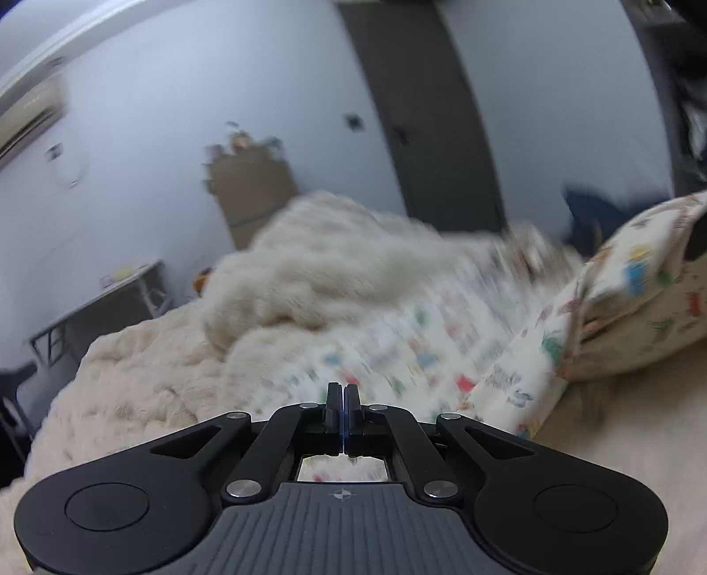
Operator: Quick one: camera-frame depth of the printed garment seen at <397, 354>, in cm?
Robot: It's 30.4 cm away.
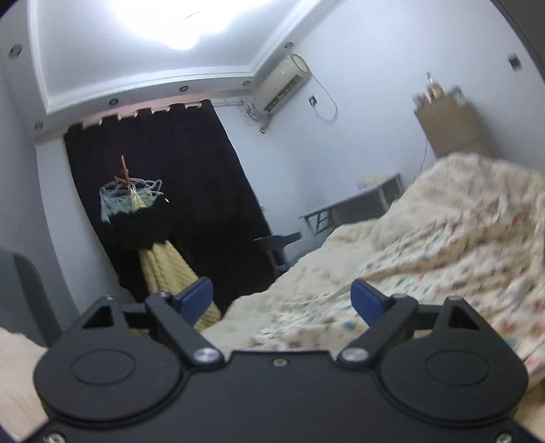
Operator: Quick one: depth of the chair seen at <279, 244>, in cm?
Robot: It's 181.1 cm away.
